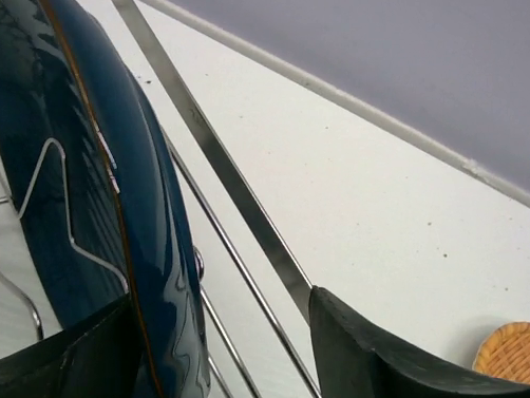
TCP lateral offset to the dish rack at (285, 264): Right: 3.6 cm
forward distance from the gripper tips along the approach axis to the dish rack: 9.6 cm
